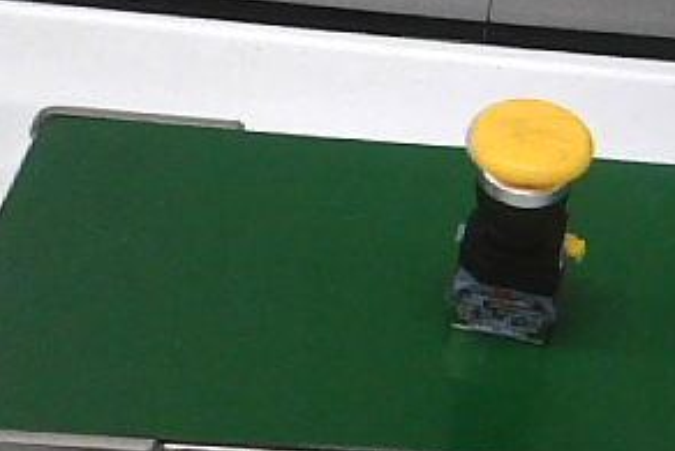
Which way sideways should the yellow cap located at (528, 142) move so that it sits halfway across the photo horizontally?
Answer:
left
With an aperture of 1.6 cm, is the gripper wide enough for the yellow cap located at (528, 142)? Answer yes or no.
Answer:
no
